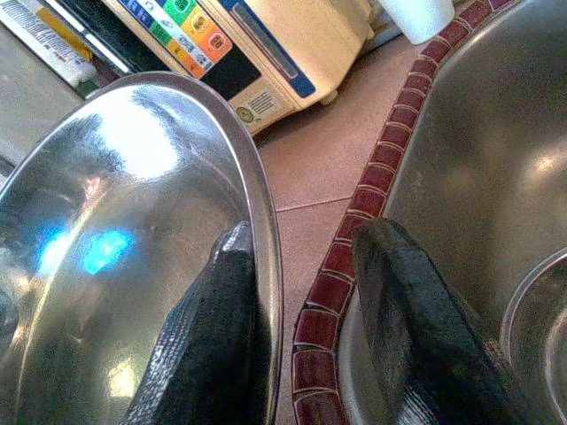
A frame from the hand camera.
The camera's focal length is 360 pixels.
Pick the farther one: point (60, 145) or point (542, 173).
point (542, 173)
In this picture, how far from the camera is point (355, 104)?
12in
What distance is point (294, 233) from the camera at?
9in
